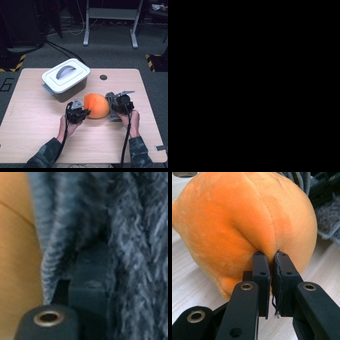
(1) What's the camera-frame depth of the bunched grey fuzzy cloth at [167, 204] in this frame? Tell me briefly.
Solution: Its depth is about 8.8 cm.
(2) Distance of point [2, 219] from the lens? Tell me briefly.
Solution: Estimated at 9.3 cm.
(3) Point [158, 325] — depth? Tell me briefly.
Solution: That's 8.4 cm.
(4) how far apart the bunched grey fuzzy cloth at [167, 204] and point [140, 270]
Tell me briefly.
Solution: Around 1.8 cm, point to point.
